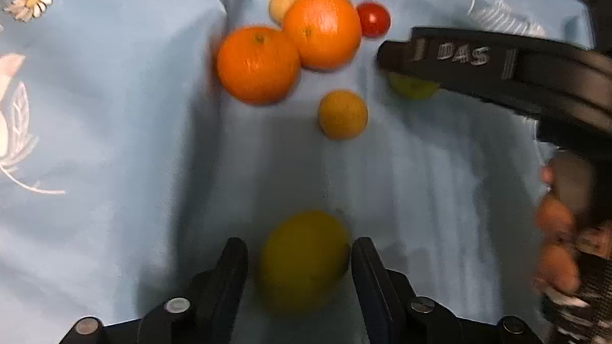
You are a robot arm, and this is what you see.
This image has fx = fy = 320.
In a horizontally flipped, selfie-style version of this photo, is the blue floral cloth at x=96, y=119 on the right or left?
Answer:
Right
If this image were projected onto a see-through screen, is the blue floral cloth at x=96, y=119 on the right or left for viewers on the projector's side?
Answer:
Left
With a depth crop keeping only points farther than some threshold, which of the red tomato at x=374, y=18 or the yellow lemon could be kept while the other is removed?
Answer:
The red tomato
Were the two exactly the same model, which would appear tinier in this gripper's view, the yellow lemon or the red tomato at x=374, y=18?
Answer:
The red tomato
